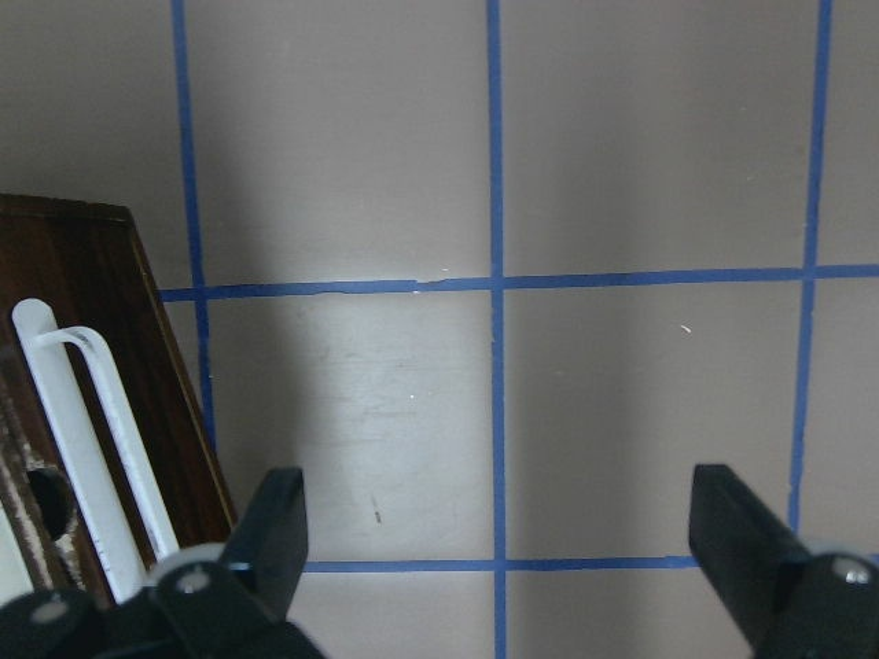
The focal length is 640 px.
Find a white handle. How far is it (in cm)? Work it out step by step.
Pixel: (41, 337)
Edge pixels: (60, 454), (136, 427)
Size in pixels = sqrt((136 - 60)**2 + (454 - 427)**2) = 81 px
True size ~ 4.3 cm
Depth = focal length * true size / size in pixels = 640 * 4.3 / 81 = 34.0 cm
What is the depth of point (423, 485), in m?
0.531
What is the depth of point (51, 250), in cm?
39.5
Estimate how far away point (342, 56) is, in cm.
48.2
